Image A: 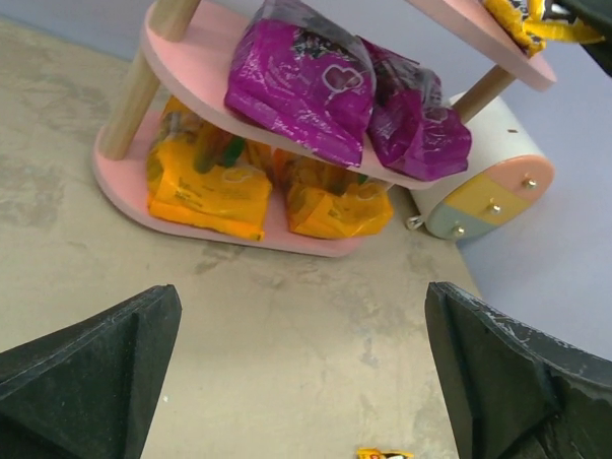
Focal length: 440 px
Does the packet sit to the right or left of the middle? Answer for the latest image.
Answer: left
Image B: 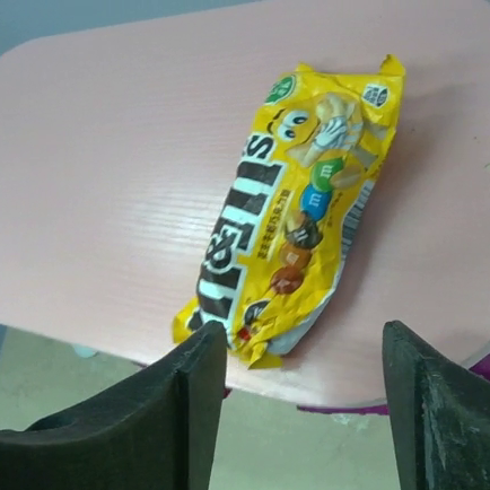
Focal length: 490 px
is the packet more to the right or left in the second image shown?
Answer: right
